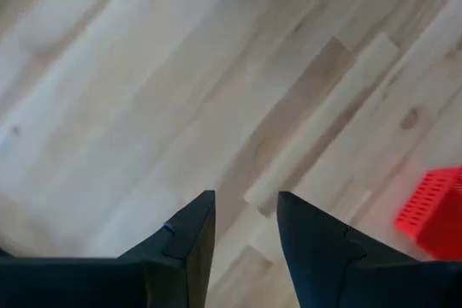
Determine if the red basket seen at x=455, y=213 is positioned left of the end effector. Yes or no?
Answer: No
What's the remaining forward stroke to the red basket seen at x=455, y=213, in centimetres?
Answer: 18.8 centimetres
